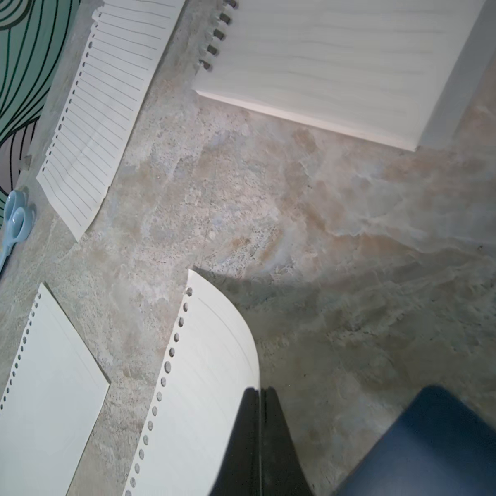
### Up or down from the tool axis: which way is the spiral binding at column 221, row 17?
Up.

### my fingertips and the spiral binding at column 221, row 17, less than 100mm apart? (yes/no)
No.

